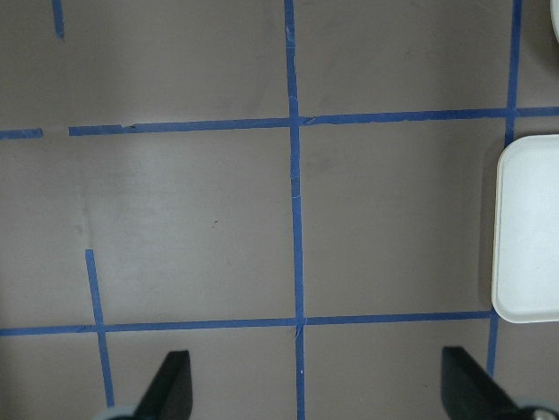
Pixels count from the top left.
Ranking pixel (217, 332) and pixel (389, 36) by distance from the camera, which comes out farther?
Pixel (217, 332).
